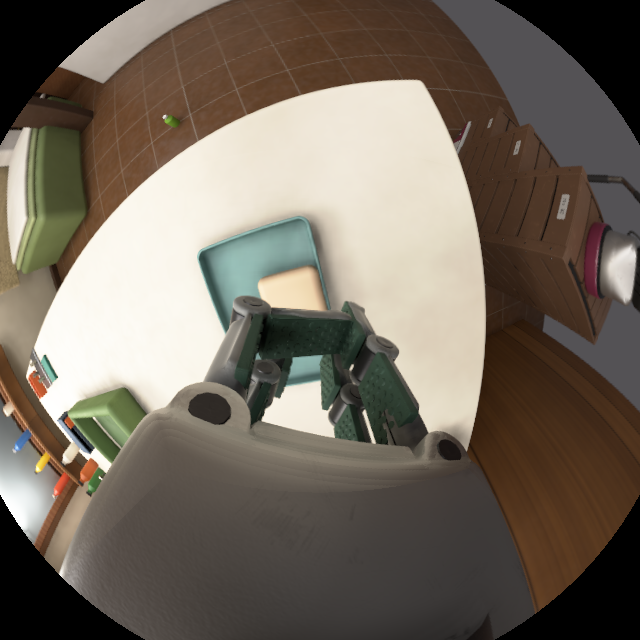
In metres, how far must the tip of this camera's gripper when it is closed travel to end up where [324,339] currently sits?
0.027

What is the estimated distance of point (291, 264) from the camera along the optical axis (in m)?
0.214

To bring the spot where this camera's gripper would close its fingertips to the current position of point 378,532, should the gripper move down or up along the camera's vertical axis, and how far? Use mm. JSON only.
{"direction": "down", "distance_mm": 18}

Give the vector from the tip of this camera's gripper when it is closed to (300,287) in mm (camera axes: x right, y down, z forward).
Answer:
(-16, -43, 71)

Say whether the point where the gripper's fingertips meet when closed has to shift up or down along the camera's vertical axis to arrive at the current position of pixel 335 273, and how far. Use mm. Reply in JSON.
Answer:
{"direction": "up", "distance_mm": 61}

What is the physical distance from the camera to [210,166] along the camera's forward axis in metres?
0.172

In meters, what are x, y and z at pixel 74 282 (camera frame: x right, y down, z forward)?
(-0.444, -0.068, 0.212)

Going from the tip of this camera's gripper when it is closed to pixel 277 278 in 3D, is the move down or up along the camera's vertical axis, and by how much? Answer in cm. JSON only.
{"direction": "up", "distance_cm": 5.2}

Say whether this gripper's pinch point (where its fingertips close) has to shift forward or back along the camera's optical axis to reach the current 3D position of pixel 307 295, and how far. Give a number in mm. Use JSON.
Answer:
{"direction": "forward", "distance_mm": 74}

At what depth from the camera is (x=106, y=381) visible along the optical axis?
29.5cm

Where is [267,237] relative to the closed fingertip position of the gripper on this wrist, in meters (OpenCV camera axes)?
(-0.050, -0.095, 0.074)

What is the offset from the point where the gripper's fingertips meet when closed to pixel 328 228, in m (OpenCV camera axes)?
(0.010, -0.103, 0.074)

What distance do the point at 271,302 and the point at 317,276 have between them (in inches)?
1.97

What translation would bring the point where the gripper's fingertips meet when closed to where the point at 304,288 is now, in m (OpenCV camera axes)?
(-0.012, -0.042, 0.072)

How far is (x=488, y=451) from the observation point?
616 mm

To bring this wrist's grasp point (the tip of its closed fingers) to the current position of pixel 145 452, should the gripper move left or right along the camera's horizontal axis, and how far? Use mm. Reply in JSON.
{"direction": "left", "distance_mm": 23}

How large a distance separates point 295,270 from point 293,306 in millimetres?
34

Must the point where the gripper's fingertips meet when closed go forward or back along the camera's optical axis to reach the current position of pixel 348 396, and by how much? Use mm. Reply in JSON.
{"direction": "back", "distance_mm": 29}

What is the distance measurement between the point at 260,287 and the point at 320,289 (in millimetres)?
57

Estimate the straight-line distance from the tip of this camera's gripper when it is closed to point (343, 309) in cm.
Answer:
2.7
